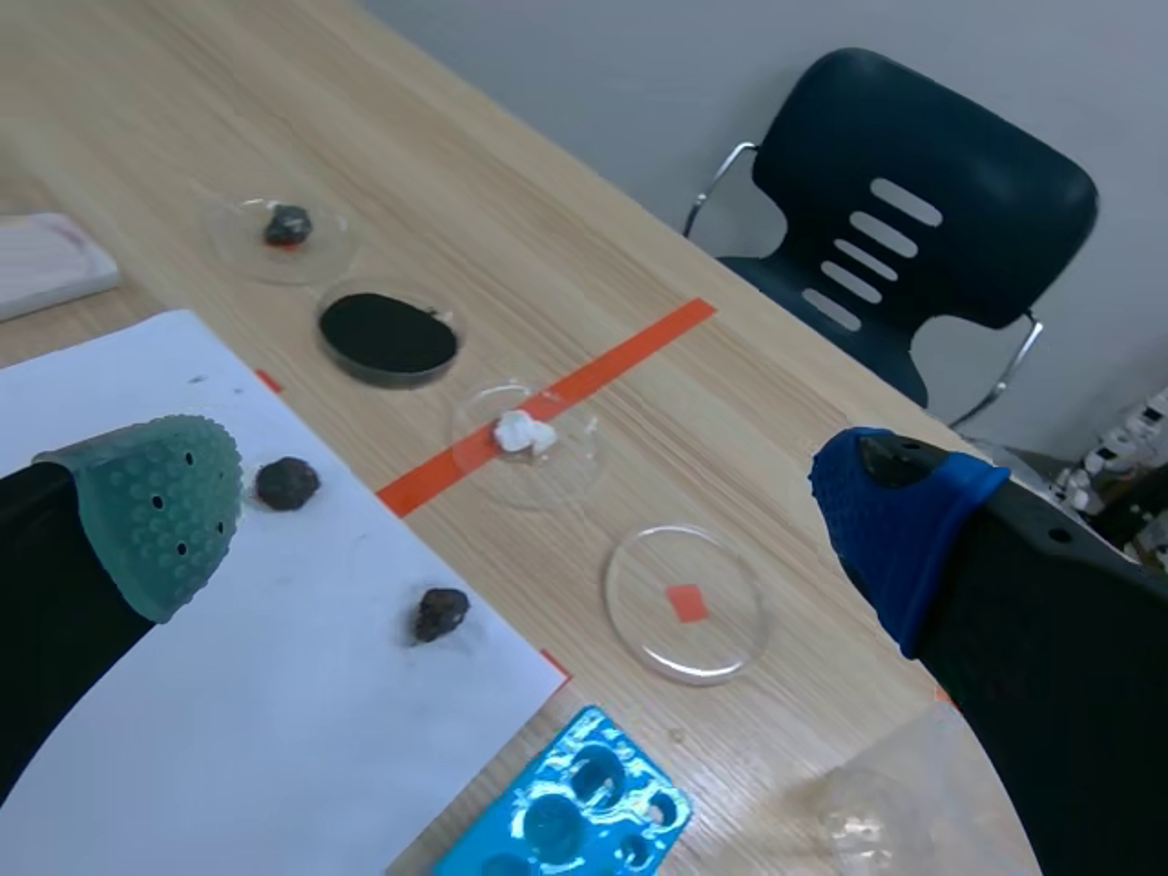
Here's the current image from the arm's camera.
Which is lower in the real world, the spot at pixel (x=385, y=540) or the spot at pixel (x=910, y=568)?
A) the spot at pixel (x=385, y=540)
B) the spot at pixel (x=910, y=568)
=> A
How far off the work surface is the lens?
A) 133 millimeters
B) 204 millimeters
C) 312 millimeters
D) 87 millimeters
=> C
